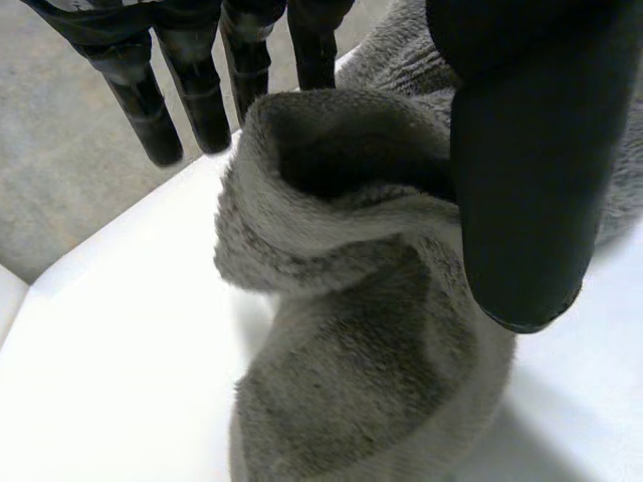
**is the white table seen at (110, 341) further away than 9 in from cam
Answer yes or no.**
yes

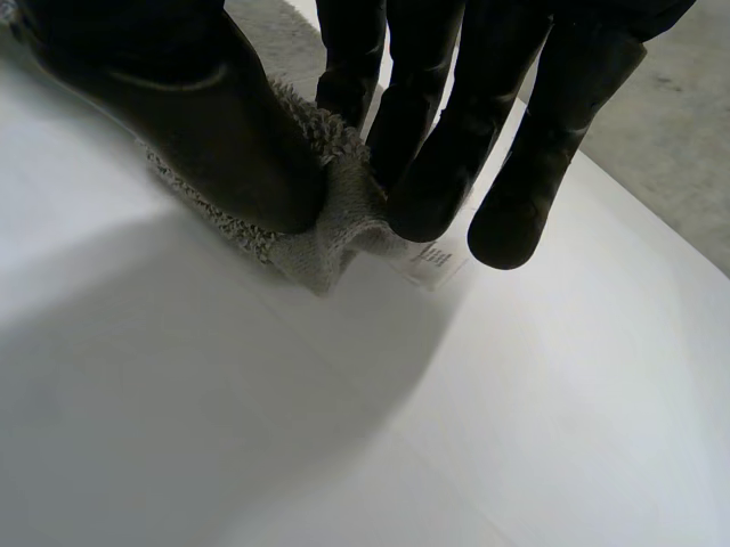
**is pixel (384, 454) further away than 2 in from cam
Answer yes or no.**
yes

